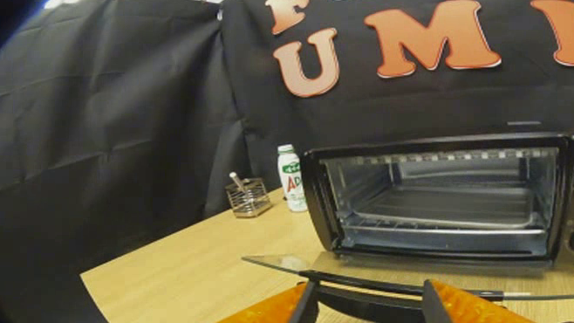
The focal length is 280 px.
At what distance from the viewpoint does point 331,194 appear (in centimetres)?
38.7

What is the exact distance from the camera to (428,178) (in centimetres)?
50.2

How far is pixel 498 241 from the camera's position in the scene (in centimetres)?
24.0

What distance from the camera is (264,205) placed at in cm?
84.1

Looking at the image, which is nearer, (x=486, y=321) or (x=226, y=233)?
(x=486, y=321)

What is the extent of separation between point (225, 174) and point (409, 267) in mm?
1050

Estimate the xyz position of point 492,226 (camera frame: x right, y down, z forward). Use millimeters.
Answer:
(230, 85, 249)

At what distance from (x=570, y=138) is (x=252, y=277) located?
1.565 feet

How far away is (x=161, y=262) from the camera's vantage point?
1.847ft

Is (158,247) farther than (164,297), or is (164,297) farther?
(158,247)

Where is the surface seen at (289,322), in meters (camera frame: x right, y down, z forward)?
(-0.004, 0.075, 0.099)

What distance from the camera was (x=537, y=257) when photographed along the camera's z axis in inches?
7.60

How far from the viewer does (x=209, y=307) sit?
0.346 meters

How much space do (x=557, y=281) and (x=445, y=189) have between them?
275mm

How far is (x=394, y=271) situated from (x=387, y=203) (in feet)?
0.418

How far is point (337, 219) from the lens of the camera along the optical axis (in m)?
0.396

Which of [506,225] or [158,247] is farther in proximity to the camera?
[158,247]
